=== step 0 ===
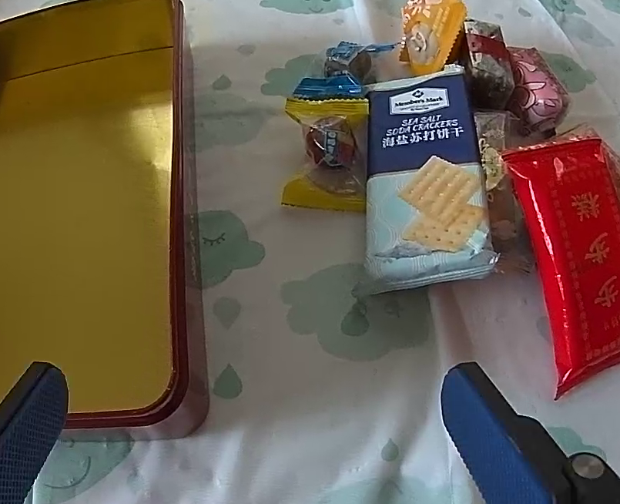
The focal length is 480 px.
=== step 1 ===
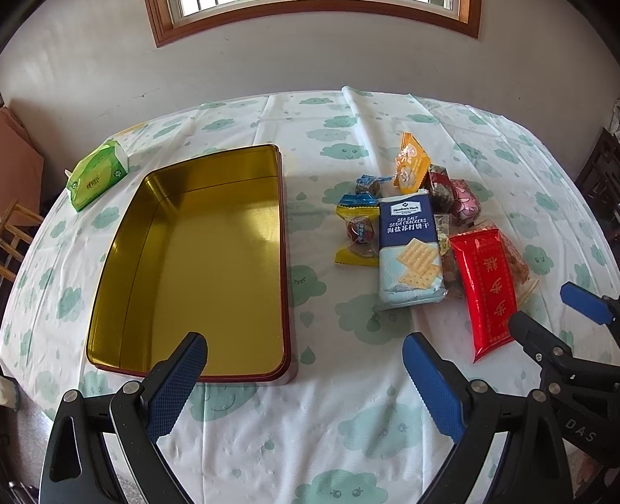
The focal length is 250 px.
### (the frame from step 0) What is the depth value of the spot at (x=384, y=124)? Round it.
Around 9 inches.

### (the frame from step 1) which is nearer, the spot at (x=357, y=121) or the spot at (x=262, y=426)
The spot at (x=262, y=426).

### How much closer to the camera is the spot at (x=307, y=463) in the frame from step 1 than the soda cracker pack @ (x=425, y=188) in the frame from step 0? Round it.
3 inches.

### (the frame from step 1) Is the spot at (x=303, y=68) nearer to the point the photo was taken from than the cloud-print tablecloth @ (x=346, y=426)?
No.

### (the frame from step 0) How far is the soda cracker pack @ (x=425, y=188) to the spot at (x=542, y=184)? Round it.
Around 2 inches.

